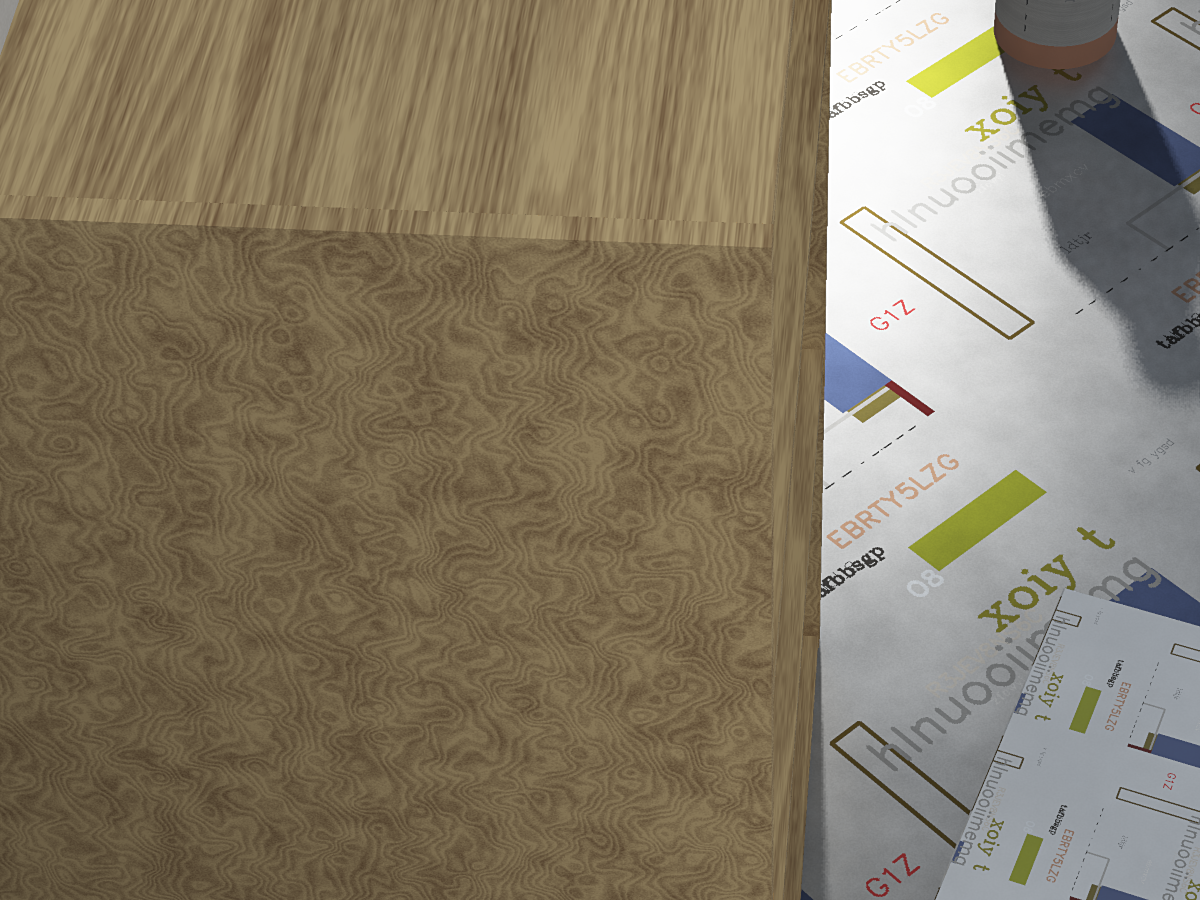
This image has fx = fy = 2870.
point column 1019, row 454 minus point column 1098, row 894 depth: 23.9 cm
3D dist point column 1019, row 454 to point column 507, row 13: 64.9 cm
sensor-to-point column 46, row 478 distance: 71.5 cm
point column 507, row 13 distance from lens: 69.6 cm
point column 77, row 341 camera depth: 67.8 cm
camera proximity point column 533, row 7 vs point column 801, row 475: Point column 533, row 7
